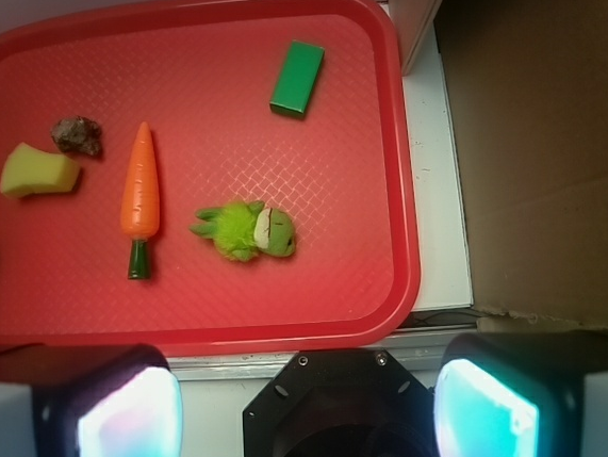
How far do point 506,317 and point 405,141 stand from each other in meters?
0.143

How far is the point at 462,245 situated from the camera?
0.273m

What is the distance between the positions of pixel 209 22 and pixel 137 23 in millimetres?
60

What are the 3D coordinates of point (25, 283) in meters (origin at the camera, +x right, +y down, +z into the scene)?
(-0.230, 0.045, 0.270)

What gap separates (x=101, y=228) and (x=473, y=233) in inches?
11.39

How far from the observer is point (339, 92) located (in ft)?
0.934

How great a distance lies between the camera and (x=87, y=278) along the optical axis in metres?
0.270

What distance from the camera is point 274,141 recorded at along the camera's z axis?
0.279 m

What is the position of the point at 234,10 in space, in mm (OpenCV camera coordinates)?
(-56, -178, 282)

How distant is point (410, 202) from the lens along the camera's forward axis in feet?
0.861

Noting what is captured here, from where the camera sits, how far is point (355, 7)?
0.281m

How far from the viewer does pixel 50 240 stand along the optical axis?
0.897ft

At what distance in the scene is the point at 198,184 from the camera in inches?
10.83

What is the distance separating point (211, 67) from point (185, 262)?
0.160m

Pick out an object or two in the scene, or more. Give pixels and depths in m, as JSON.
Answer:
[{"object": "tray", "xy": [324, 267], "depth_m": 0.269}]
